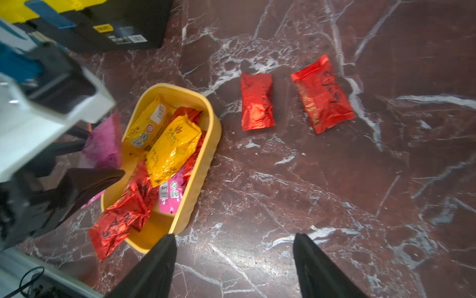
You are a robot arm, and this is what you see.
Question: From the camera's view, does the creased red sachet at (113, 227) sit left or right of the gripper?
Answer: Left

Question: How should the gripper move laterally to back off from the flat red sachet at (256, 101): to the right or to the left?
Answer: Left

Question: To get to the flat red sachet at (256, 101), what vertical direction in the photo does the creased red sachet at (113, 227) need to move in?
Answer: Up

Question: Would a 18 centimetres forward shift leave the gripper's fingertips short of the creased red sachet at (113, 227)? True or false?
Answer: False

